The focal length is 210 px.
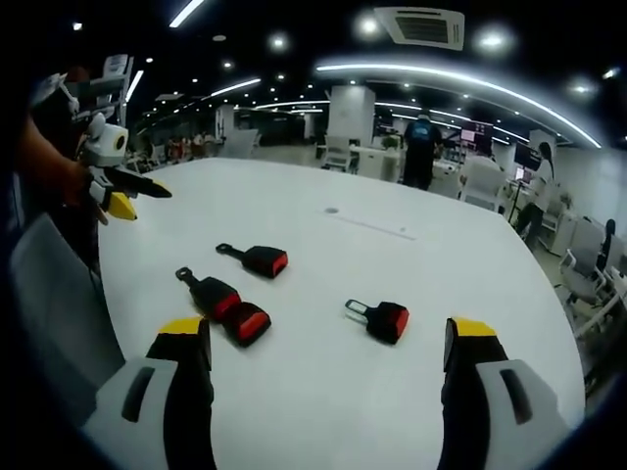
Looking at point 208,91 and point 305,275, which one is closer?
point 305,275

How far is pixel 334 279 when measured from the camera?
34.5 cm

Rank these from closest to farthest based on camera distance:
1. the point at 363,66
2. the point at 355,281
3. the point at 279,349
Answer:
the point at 279,349 < the point at 355,281 < the point at 363,66

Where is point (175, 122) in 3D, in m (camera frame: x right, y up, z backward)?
(-4.341, 3.252, -4.464)

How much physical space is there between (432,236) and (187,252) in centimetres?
61.8

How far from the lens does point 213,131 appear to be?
5.40 m

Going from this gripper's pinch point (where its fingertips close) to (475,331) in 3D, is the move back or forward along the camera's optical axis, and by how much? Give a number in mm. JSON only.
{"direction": "back", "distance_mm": 54}

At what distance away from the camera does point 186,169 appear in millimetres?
1266

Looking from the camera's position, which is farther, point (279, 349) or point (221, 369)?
point (279, 349)

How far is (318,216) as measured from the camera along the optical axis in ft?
1.95

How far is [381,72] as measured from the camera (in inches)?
138.56

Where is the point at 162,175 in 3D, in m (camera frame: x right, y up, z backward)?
(-1.114, 0.389, -1.108)

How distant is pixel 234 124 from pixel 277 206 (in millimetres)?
6479

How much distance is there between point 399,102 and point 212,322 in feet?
20.04

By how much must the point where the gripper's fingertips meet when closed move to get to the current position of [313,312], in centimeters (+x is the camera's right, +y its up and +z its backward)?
(-1.4, -5.3, -14.9)

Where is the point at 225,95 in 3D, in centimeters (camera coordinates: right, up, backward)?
(-300.6, 431.7, -505.4)

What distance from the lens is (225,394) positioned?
0.489 ft

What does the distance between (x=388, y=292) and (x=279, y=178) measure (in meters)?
0.83

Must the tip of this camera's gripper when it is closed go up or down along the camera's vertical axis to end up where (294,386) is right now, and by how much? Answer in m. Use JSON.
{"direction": "down", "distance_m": 0.102}

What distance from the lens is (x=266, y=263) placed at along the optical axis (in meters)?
0.33

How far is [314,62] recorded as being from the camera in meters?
3.67

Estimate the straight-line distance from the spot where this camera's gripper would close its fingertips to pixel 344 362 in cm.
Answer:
12.2

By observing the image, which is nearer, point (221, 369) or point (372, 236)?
point (221, 369)

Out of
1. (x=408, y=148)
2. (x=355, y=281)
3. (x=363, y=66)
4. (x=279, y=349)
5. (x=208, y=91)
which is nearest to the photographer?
(x=279, y=349)

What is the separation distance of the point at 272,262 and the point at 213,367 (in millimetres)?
190

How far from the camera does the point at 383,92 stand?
4408mm

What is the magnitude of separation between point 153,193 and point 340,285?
0.35m
